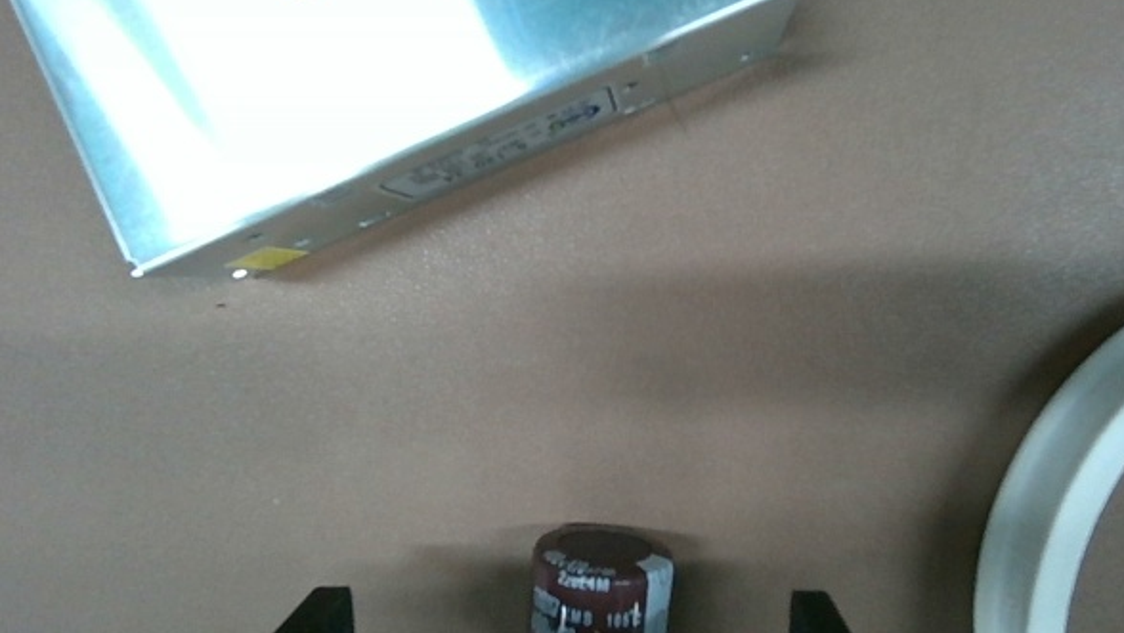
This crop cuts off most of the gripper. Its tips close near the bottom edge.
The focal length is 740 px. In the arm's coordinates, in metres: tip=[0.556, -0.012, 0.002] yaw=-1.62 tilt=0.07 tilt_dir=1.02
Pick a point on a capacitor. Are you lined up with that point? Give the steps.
Capacitor: pixel (601, 580)
Where the gripper would land: (571, 630)
Offset right in the picture ≈ 0.009 m
Offset up in the picture ≈ 0.018 m
Picture right, in the arm's axes = (cos(yaw), sin(yaw)) = (cos(-1.62), sin(-1.62)) = (-0.049, -0.999)
Picture up, in the arm's axes = (-sin(yaw), cos(yaw)) = (0.999, -0.049)
Move = offset right × picture right + offset up × picture up = 0.009 × (-0.049, -0.999) + 0.018 × (0.999, -0.049) = (0.018, -0.010) m
New position = tip + move = (0.556, -0.012) + (0.018, -0.010) = (0.574, -0.022) m
Distance to move = √(0.018² + (-0.010)²) = 0.021 m
Lined up (within 0.02 m)? 0.021 ≥ 0.02, so no
